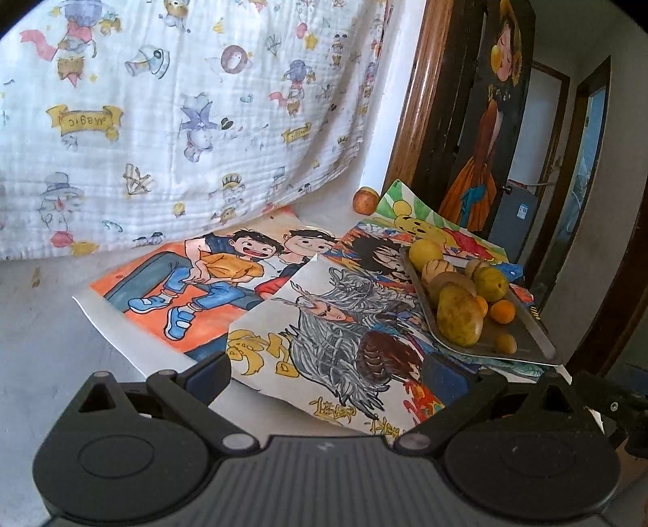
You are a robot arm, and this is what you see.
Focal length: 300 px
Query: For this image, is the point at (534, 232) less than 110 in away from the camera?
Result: Yes
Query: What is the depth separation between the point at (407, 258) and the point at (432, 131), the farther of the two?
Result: About 11.7 in
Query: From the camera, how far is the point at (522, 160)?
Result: About 77.9 in
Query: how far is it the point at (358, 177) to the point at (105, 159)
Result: About 27.1 in
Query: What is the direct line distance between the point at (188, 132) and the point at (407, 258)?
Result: About 14.8 in
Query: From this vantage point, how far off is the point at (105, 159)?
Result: About 7.6 in
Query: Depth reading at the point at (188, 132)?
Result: About 10.1 in
